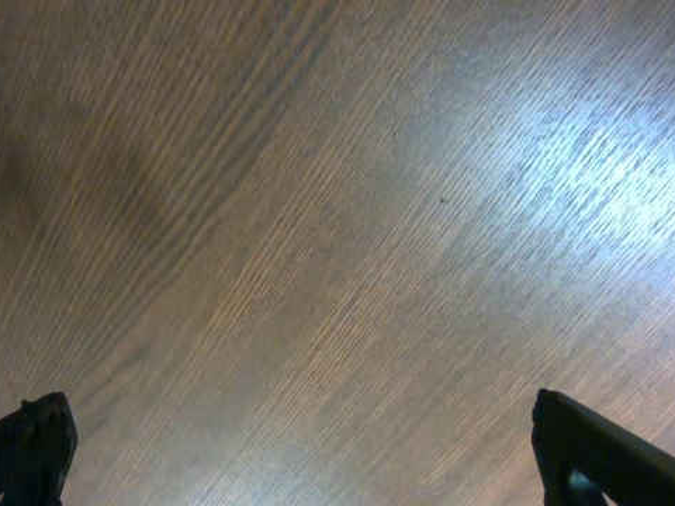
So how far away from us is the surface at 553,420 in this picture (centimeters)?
About 8.7 centimeters
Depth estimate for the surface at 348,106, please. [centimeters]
About 19.7 centimeters
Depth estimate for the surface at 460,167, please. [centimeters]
About 21.5 centimeters
